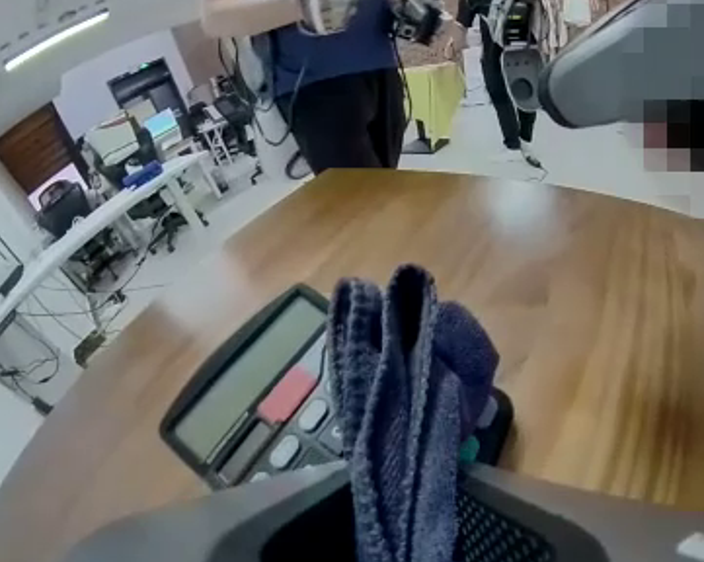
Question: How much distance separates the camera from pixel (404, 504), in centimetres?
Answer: 6.7

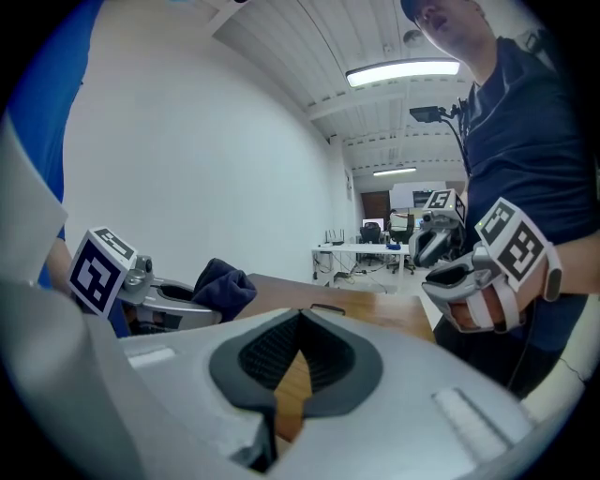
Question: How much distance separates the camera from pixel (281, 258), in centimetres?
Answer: 119.3

